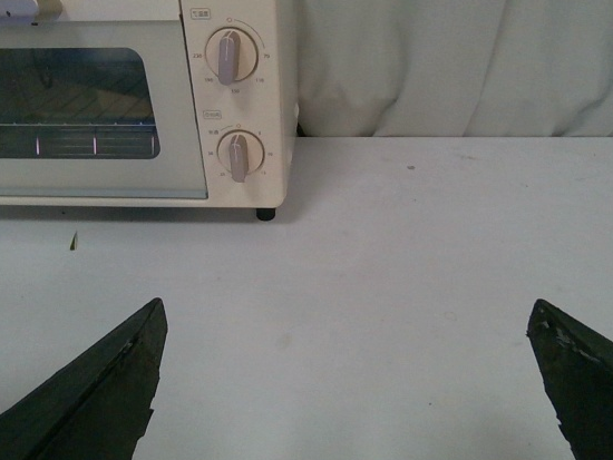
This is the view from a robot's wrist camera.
Input: Compute the lateral displacement of the handle @ x=32, y=9 from the center of the fingertips. In m, please.
Output: Left by 0.174 m
Input: vertical distance from gripper axis to the handle @ x=32, y=9 (end-effector frame) in m?
Output: Up by 0.042 m
Input: how far till the fingertips are even with the handle @ x=32, y=9
In m, please.
Output: Around 0.218 m
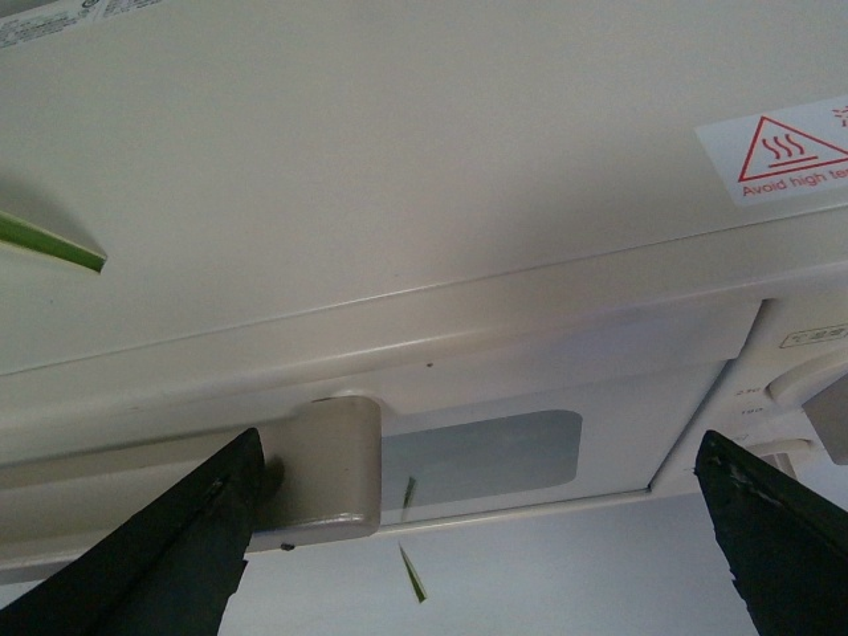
Input: Compute the lateral displacement of the small green leaf scrap @ x=19, y=232 from the center of the fingertips. In m, please.
Output: Left by 0.102 m
Input: vertical distance from gripper axis to the small green leaf scrap @ x=19, y=232 (end-effector frame) in m?
Output: Up by 0.027 m
Input: how far till the fingertips are even with the small green leaf scrap @ x=19, y=232
In m, please.
Output: Around 0.040 m
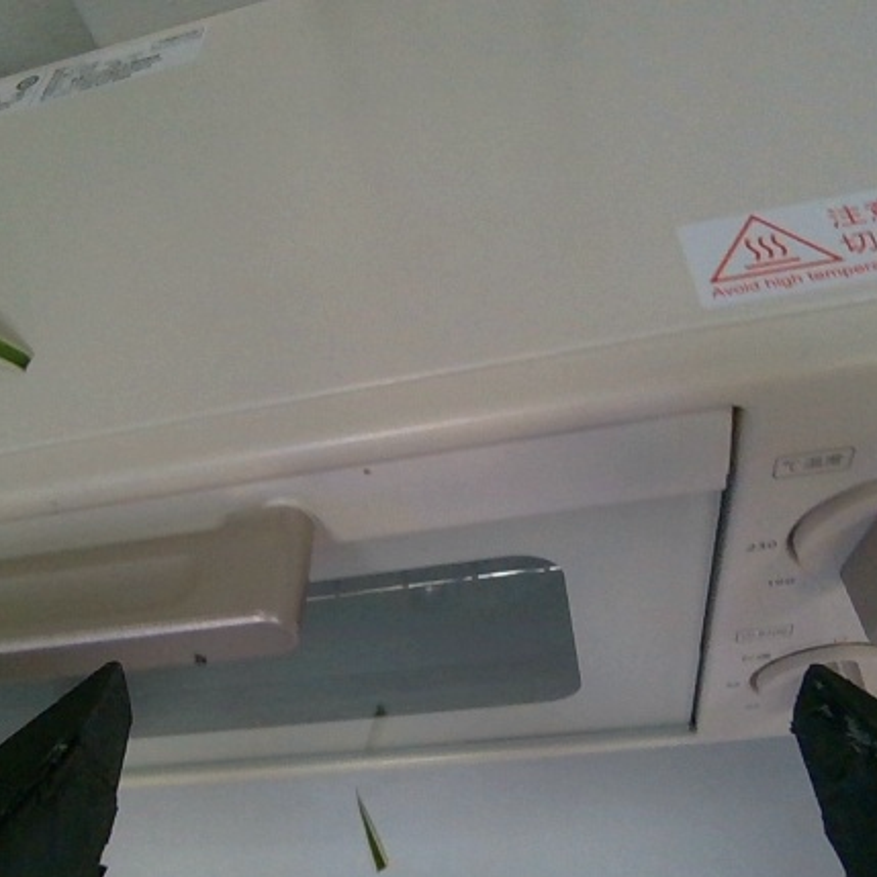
Input: Compute the lateral displacement of the handle @ x=205, y=597 from the center of the fingertips. In m, please.
Output: Left by 0.039 m
Input: how far till the fingertips are even with the handle @ x=205, y=597
In m, please.
Output: Around 0.041 m
